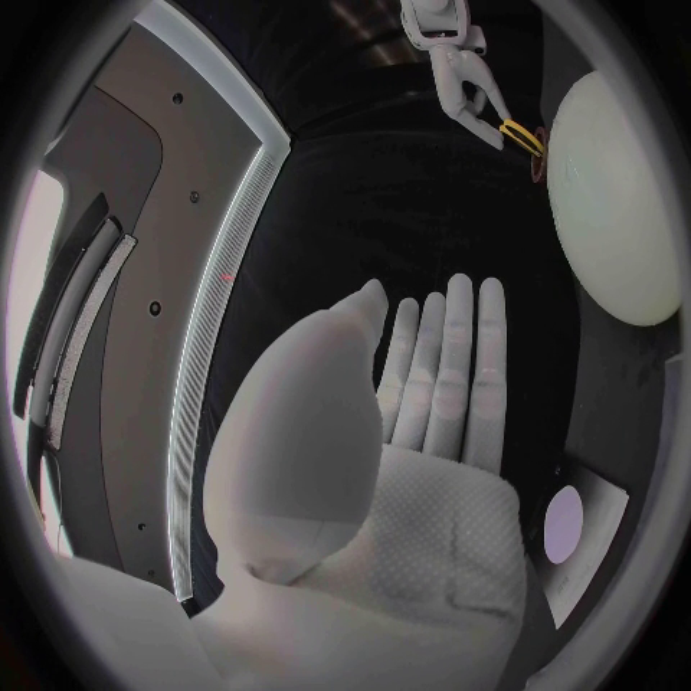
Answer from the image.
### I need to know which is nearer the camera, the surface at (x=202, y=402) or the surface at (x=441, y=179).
the surface at (x=441, y=179)

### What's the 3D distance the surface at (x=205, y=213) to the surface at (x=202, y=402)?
98.3 cm

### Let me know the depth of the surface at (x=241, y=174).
98.7 cm

